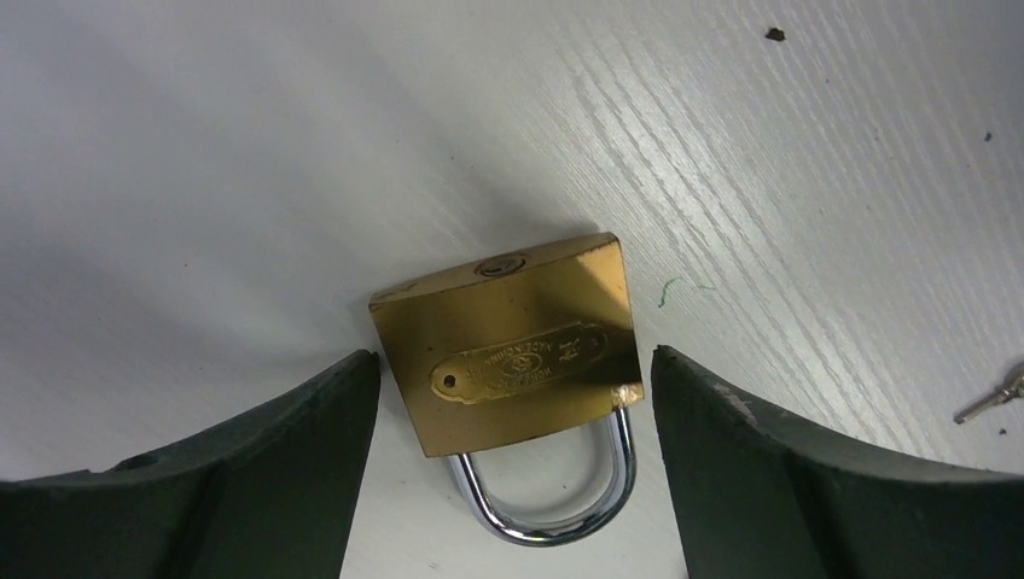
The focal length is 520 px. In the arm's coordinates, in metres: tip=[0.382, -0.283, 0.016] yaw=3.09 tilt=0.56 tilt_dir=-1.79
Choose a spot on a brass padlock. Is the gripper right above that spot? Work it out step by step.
Brass padlock: at (513, 345)
Where the gripper would land: (513, 356)
Offset right in the picture ~ 0.000 m
Offset up in the picture ~ 0.008 m
Picture right, in the arm's axes = (cos(yaw), sin(yaw)) = (cos(3.09), sin(3.09)) = (-0.999, 0.052)
Picture up, in the arm's axes = (-sin(yaw), cos(yaw)) = (-0.052, -0.999)
Move = offset right * picture right + offset up * picture up = 0.000 * (-0.999, 0.052) + 0.008 * (-0.052, -0.999) = (0.000, -0.008) m
New position = tip + move = (0.382, -0.283) + (0.000, -0.008) = (0.382, -0.291) m
Distance to move = sqrt(0.000**2 + (-0.008)**2) = 0.008 m
Lined up (within 0.02 m)? 0.008 < 0.02, so yes
